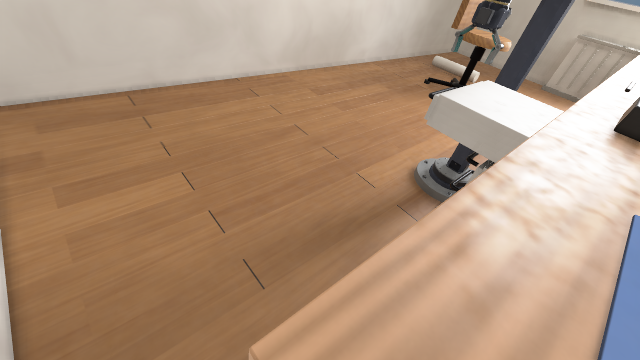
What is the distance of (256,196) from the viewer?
49.74 inches

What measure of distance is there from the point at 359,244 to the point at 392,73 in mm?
2358

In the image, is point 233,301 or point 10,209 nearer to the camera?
point 233,301

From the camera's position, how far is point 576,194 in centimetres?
32.1

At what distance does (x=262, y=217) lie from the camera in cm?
117.7

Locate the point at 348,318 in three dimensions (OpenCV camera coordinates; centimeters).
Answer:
(1.7, 8.3, 16.8)

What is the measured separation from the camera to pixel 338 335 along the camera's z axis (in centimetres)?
16.0

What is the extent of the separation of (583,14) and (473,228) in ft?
14.869

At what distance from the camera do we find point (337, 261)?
1.076 meters

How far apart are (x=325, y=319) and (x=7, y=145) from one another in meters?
1.761

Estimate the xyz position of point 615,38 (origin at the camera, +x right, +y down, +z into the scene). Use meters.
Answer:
(3.228, -1.546, 3.076)

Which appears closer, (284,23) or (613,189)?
(613,189)

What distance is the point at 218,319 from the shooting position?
847mm

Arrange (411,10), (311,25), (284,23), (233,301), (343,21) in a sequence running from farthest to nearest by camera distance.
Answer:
1. (411,10)
2. (343,21)
3. (311,25)
4. (284,23)
5. (233,301)

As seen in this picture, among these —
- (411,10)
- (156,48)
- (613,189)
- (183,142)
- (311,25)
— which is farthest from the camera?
(411,10)

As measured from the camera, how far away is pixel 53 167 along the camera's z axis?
118.8 cm

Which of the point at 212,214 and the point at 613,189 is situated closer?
the point at 613,189

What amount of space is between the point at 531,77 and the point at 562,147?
4319mm

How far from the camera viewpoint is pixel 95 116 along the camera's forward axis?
4.948 ft

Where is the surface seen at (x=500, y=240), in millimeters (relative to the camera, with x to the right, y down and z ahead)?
(155, 52, 242)

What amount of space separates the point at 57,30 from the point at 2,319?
139.5 cm

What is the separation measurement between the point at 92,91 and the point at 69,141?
1.606 ft

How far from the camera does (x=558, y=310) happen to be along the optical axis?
0.198 meters
